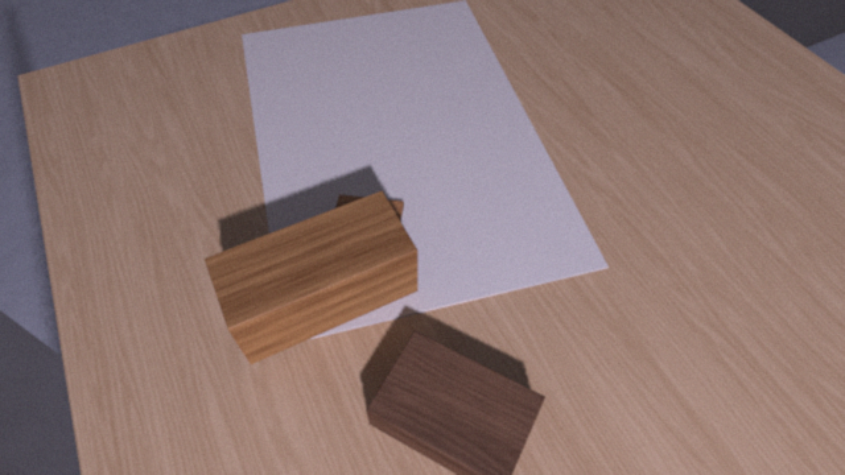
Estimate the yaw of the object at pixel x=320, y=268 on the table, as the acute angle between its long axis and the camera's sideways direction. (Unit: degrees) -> 27 deg.
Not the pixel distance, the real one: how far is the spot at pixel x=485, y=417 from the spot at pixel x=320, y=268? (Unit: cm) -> 15.8cm.
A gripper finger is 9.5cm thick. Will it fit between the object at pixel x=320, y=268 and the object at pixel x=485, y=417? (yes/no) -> No.
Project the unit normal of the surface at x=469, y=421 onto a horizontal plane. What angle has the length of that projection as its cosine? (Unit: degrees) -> 90 deg.
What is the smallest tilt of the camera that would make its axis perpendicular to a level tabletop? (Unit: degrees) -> 35 deg.
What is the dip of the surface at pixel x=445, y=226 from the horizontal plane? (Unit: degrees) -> 0 deg.
